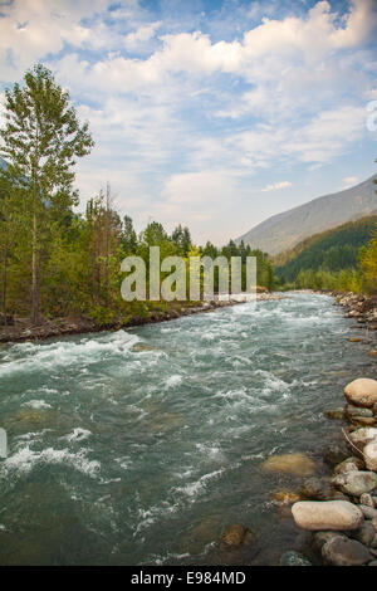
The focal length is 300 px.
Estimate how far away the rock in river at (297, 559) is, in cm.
362.5
